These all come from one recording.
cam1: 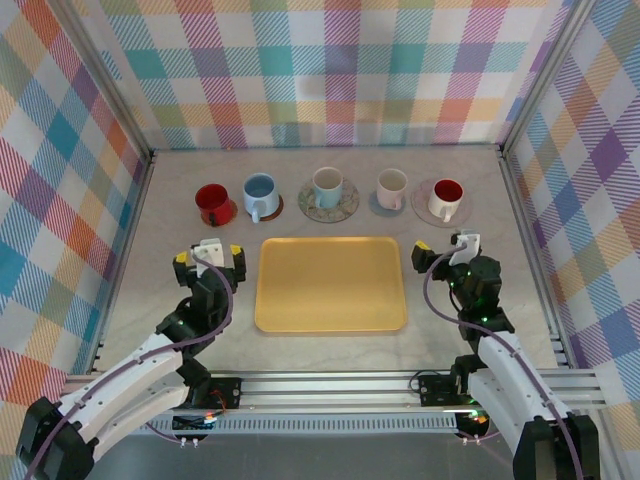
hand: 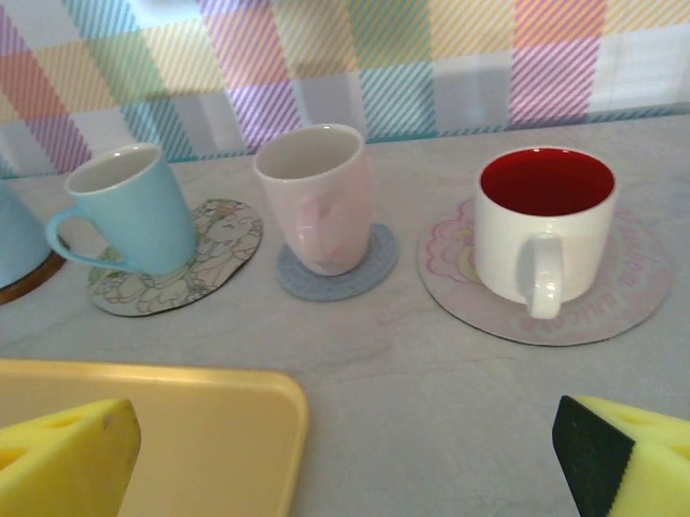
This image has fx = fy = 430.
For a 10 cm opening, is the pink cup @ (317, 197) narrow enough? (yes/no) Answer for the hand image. yes
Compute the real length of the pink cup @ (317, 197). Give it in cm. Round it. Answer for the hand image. Estimated 12 cm.
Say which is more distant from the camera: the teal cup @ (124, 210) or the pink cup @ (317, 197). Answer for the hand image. The teal cup lies farther out.
